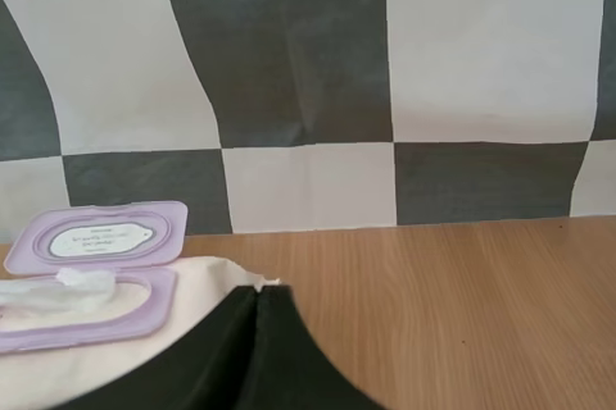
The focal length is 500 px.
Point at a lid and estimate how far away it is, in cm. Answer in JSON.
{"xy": [137, 235], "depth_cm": 34.0}
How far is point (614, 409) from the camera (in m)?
0.277
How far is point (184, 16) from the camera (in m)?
0.376
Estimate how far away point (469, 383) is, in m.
0.301
